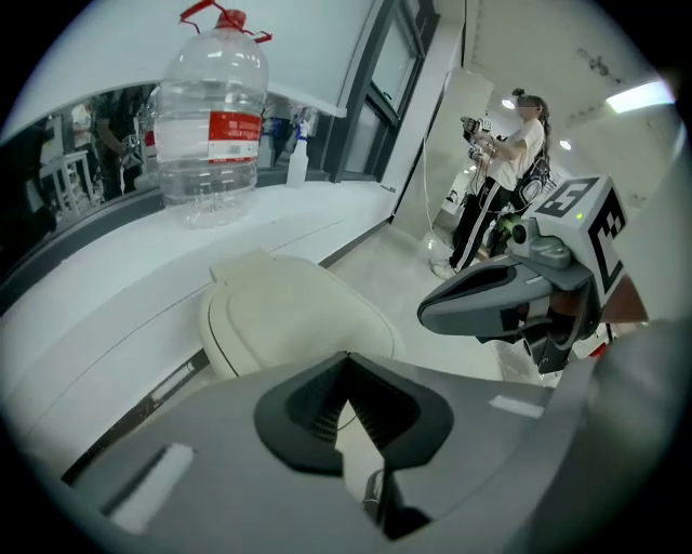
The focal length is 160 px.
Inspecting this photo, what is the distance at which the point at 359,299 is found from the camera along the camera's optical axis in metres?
0.251

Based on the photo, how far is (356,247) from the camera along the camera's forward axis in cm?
120.1

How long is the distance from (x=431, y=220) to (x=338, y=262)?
47.22 inches

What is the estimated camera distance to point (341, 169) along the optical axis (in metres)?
0.919

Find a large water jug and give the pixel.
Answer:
(212, 129)

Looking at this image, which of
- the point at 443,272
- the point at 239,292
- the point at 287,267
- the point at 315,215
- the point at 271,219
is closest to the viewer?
the point at 239,292

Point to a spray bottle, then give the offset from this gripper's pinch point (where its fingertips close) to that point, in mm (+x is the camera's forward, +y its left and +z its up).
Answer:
[294, 162], offset (497, 228, 533)

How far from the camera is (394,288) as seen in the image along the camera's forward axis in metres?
0.980

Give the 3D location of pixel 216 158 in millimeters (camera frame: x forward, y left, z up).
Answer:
(221, 244, 219)

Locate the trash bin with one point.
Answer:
(288, 314)

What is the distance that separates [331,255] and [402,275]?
538 mm

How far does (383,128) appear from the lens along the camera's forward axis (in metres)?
1.276

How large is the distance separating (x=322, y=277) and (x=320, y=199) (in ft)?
1.653

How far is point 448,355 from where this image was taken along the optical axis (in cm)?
71.6

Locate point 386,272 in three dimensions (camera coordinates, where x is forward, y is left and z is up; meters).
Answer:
(1.079, -0.275, 0.013)

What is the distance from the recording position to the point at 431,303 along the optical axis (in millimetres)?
122

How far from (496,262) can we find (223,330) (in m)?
0.290

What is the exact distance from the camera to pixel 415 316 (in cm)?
85.8

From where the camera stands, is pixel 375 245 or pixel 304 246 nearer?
pixel 304 246

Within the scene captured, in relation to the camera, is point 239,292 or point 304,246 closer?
point 239,292
